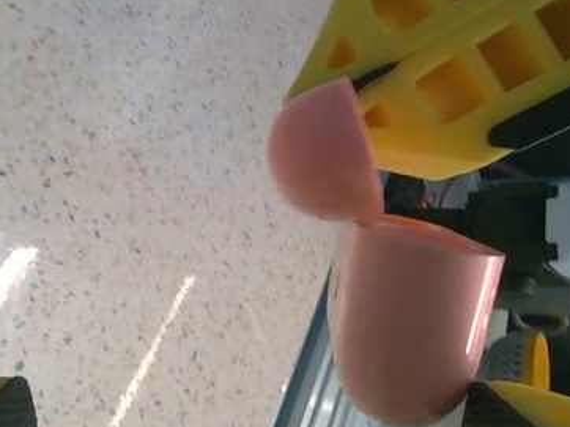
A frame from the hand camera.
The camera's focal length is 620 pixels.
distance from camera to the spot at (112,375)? About 10.7 inches
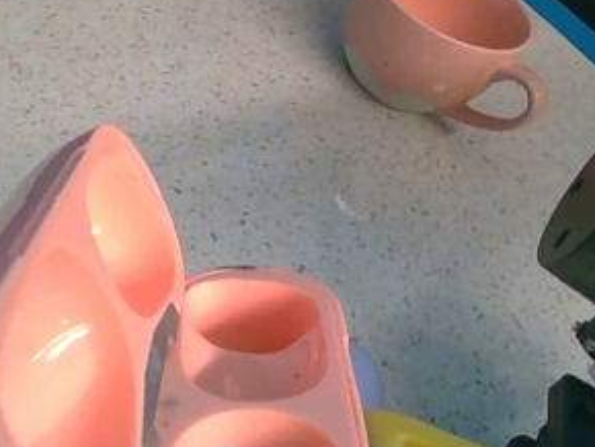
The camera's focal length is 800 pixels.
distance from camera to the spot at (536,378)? About 16.7 inches
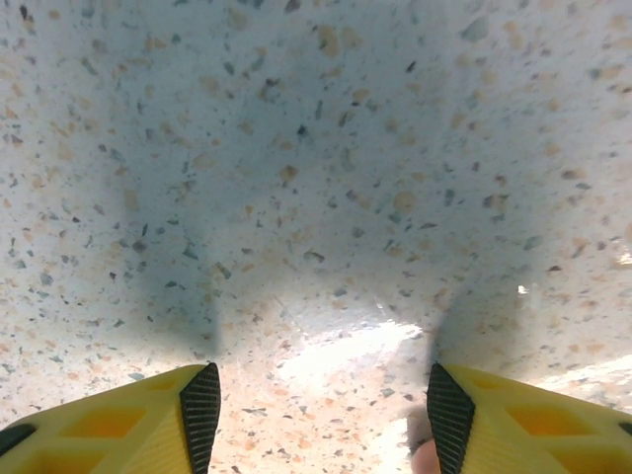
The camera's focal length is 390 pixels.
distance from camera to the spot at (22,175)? About 3.4 inches
